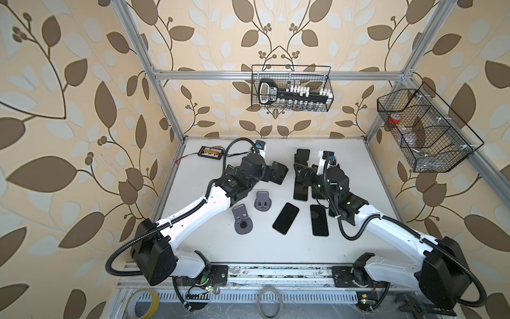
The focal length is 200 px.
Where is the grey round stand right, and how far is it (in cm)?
(262, 202), 90.0 cm
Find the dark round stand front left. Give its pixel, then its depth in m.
(243, 224), 0.877 m
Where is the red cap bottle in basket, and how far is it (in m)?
(396, 118), 0.896 m
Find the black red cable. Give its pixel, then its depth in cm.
(194, 153), 114.4 cm
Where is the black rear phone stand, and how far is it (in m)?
(301, 157), 1.043 m
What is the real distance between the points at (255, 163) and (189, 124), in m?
0.792
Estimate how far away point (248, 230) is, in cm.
87.6
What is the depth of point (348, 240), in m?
0.544
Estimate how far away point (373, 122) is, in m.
1.169
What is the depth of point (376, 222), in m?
0.518
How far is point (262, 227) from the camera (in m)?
0.879
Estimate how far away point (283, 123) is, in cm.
117.8
